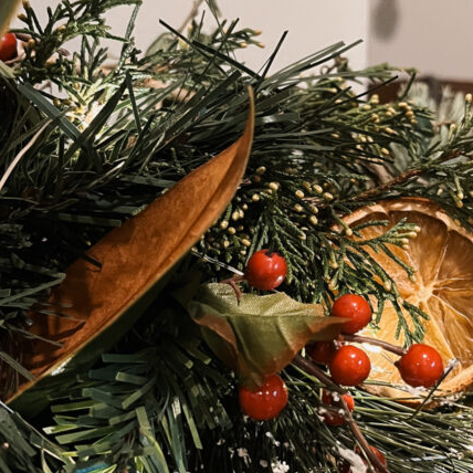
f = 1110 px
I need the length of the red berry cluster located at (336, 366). 8.6 centimetres
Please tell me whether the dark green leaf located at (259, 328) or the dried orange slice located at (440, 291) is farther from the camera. the dried orange slice
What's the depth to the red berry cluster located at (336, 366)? 36.8 centimetres
